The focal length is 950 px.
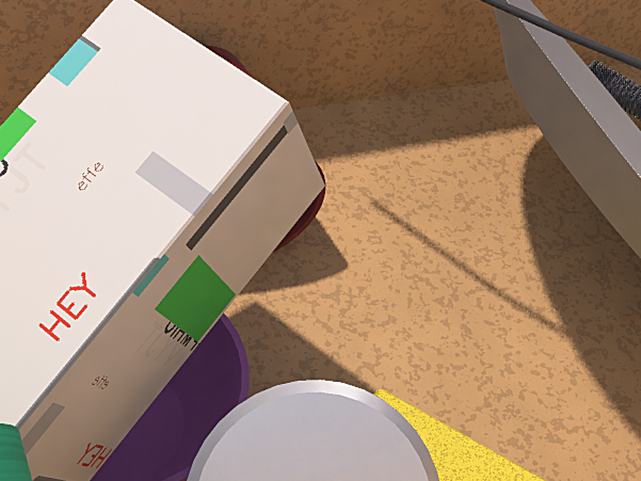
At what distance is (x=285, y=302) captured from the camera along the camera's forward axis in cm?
45.8

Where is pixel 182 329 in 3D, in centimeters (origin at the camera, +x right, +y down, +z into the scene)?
(-4.7, 3.0, 32.3)

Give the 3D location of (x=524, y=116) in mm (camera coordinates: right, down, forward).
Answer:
(125, -76, 578)

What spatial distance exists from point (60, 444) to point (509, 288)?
261 millimetres

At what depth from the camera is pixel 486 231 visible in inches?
20.04

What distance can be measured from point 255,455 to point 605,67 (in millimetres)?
379

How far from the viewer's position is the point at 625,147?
524 millimetres

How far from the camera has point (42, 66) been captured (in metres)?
0.465

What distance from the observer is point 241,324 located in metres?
0.446

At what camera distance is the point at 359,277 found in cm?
47.5

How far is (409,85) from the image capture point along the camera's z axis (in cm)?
57.0

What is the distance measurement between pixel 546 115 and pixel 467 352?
0.133 meters

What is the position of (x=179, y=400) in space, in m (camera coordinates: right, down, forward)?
(-0.060, 0.069, 0.410)

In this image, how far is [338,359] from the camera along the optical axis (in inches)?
17.37

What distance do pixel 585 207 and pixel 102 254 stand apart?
0.330 metres

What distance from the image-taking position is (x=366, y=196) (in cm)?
51.3

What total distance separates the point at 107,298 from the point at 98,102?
64mm
